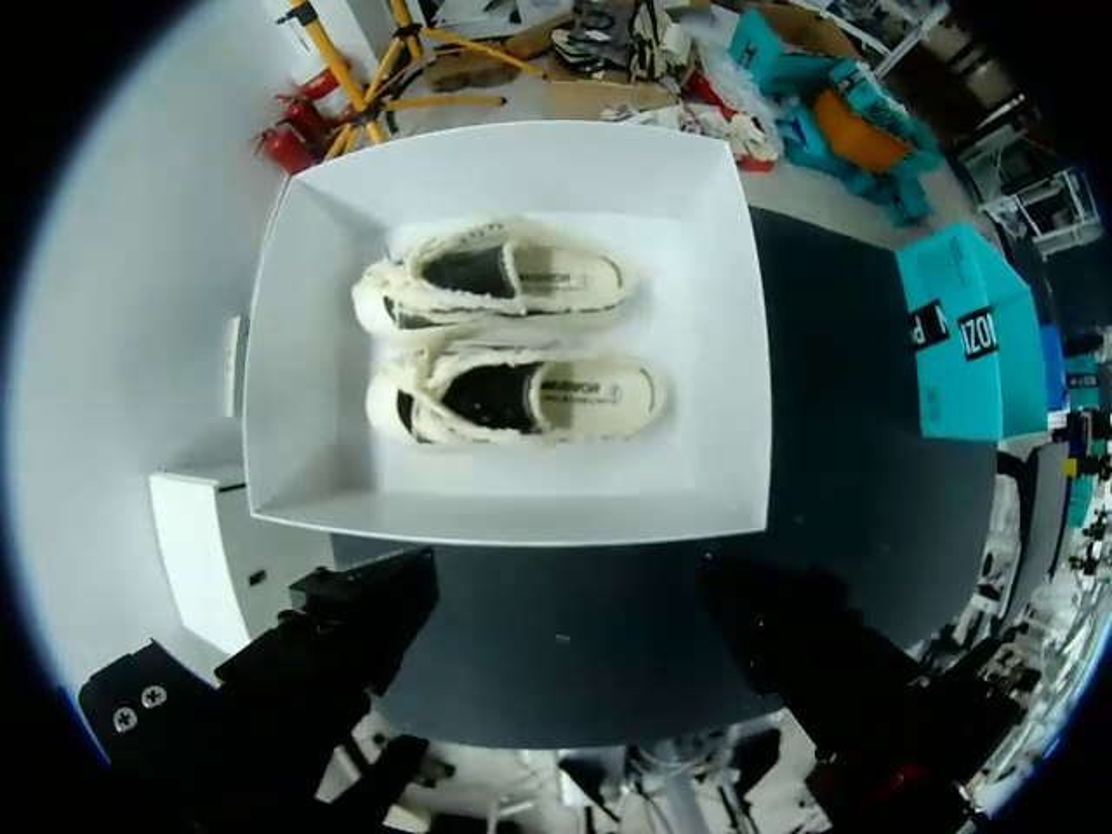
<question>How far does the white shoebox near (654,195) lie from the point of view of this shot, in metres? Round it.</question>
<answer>Its depth is about 0.30 m.</answer>
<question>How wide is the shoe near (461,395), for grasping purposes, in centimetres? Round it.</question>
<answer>I'd estimate 7 cm.</answer>
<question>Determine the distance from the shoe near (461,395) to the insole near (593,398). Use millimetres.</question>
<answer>Around 110 mm, point to point.</answer>
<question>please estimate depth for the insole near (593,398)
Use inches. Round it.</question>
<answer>Approximately 12 in.</answer>
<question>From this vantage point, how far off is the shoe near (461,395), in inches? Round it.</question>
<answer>Roughly 11 in from the viewpoint.</answer>
